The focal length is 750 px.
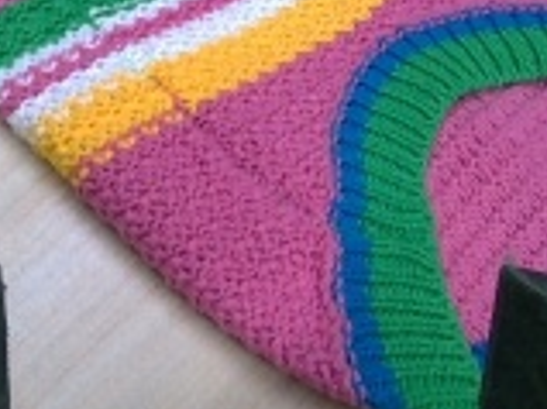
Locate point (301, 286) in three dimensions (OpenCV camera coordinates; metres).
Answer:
(0.005, 0.016, 0.147)

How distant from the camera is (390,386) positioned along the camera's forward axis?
0.137m

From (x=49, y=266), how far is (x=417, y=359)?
0.238ft

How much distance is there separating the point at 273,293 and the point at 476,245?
0.166ft

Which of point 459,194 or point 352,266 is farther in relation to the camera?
point 459,194

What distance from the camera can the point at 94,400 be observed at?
13.1 centimetres

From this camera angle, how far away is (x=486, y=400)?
0.334 ft

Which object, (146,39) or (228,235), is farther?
(146,39)

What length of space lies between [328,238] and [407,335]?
0.080 ft

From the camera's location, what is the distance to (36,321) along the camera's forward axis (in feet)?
0.446

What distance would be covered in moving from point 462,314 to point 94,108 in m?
0.088

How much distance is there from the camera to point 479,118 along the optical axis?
0.605 ft

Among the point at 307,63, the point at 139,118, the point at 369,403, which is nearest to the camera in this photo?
the point at 369,403

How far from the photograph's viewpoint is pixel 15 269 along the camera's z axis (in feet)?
0.461

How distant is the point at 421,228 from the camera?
16.1cm

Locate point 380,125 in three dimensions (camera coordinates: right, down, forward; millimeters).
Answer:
(23, -17, 174)

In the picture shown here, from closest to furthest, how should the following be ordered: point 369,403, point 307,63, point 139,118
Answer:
1. point 369,403
2. point 139,118
3. point 307,63

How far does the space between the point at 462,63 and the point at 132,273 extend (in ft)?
0.324

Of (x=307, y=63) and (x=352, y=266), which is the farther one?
(x=307, y=63)

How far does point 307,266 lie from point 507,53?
87 mm

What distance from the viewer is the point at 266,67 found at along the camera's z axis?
17.7cm

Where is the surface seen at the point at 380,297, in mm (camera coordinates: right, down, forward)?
(20, 18, 149)

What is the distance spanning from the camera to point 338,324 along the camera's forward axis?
14.3 centimetres
